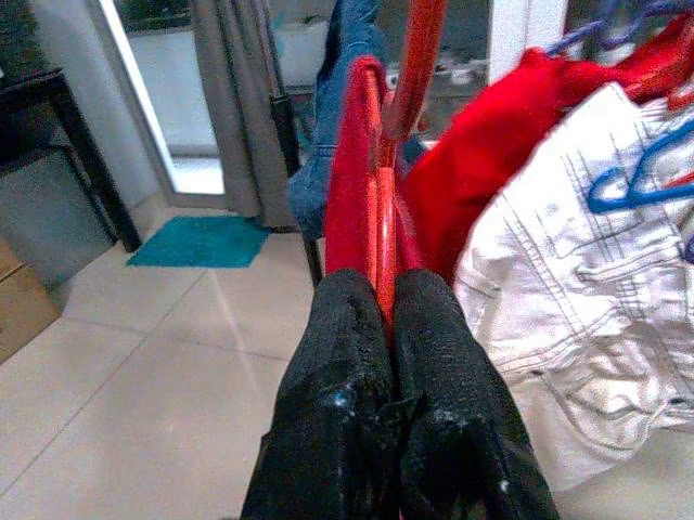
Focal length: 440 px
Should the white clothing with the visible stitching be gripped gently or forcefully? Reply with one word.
Gently

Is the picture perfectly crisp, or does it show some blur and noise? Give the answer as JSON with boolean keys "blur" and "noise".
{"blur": true, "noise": true}

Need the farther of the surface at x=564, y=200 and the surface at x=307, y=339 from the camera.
the surface at x=564, y=200

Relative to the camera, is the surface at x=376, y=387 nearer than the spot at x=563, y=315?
yep

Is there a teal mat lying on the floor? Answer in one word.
Yes

